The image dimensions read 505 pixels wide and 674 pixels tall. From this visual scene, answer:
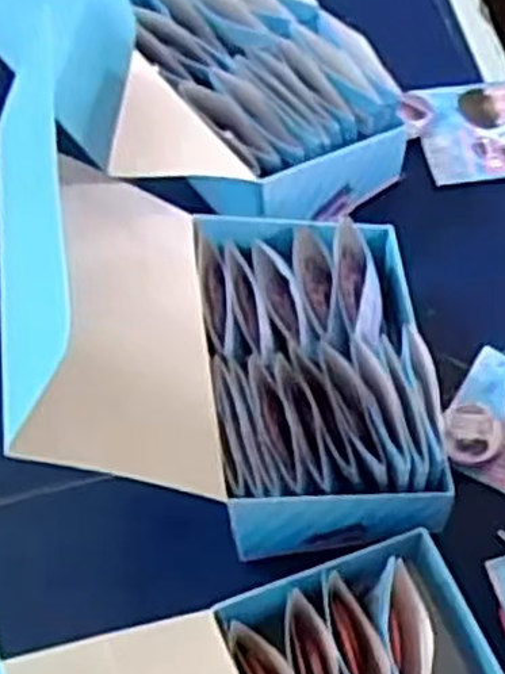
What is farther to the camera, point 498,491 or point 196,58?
point 196,58

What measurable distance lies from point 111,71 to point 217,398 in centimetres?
13.2

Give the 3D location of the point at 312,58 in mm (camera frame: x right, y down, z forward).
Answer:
(32, -139, 511)

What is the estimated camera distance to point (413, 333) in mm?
425

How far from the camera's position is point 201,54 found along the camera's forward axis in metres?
0.52

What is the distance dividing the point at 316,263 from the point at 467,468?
0.405 ft

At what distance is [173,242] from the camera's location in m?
0.45

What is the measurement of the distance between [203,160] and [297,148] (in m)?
0.05

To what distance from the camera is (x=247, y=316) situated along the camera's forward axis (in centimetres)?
44.4

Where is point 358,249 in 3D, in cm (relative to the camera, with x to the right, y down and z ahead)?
(5.1, -4.1, 46.9)

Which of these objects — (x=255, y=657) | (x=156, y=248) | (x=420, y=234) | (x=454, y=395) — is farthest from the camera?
(x=420, y=234)

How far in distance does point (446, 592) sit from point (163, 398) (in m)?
0.14

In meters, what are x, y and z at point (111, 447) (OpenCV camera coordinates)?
(-0.050, 0.040, 0.351)

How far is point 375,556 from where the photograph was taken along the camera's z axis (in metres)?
0.40

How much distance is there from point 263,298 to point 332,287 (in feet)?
0.11

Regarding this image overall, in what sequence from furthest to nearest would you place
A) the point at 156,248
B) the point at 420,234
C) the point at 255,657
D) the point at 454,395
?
1. the point at 420,234
2. the point at 454,395
3. the point at 156,248
4. the point at 255,657

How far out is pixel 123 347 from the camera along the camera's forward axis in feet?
1.27

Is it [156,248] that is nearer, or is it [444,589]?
[444,589]

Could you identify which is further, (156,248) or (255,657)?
(156,248)

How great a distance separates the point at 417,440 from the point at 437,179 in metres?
0.21

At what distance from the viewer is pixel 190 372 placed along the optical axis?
405 mm

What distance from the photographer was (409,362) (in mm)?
426

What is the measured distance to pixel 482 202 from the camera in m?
0.55
